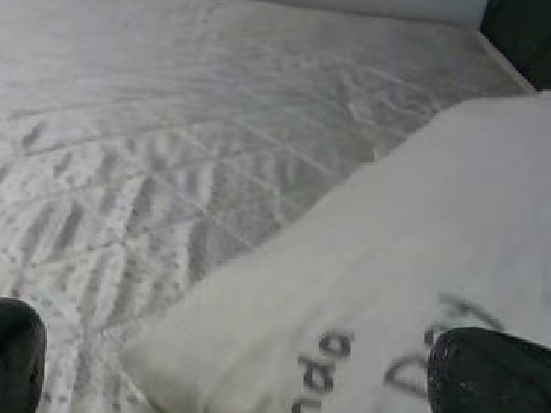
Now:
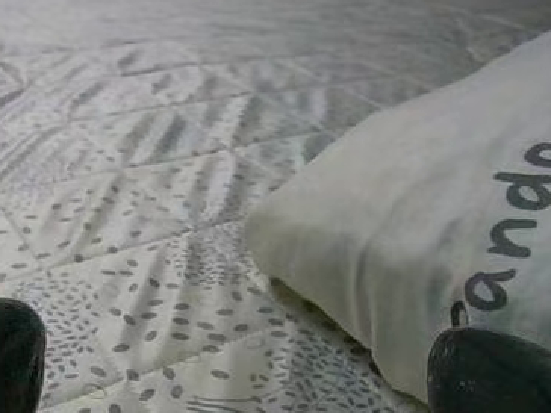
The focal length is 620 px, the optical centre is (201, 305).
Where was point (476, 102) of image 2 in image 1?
[288, 273]
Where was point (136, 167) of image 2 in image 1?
[36, 266]
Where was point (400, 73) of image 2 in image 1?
[283, 142]
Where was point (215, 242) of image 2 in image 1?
[102, 349]
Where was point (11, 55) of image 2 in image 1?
out of view
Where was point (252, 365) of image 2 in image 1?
out of view
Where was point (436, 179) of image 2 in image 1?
[250, 350]
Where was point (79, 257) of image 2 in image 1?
out of view
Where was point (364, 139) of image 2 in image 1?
[206, 297]
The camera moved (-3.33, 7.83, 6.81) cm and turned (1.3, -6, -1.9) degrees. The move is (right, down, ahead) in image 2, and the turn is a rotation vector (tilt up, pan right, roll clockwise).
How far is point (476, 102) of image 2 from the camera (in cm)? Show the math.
Match in image 1: (288, 273)
Lens distortion: small
Corrected for the turn = (288, 273) rotated by (-1.3, 6, 1.9) degrees = (356, 291)
Parallax in y = 291 − 102 = 189 px
Pixels from centre = 291 − 305 = -14 px
Depth = (focal length × move down − pixels from centre × move ahead) ÷ parallax = (620 × 7.83 − (-14) × 6.81) ÷ 189 = (4854.6 − (-95.34)) ÷ 189 = 4949.94 ÷ 189 = 26.2 cm
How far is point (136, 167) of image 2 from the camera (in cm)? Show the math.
Match in image 1: (36, 266)
Lens distortion: small
Corrected for the turn = (36, 266) rotated by (-1.3, 6, 1.9) degrees = (105, 277)
Parallax in y = 277 − 167 = 110 px
Pixels from centre = 277 − 305 = -28 px
Depth = (focal length × move down − pixels from centre × move ahead) ÷ parallax = (620 × 7.83 − (-28) × 6.81) ÷ 110 = (4854.6 − (-190.68)) ÷ 110 = 5045.28 ÷ 110 = 45.9 cm
